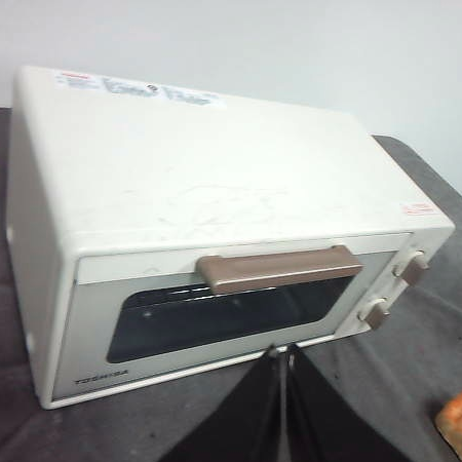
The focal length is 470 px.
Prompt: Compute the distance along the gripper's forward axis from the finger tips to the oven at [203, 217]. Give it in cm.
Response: 20.0 centimeters.

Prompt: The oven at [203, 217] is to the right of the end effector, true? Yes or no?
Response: No.

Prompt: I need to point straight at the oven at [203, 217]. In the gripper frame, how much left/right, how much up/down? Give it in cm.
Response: 5.6 centimeters left and 2.1 centimeters down.

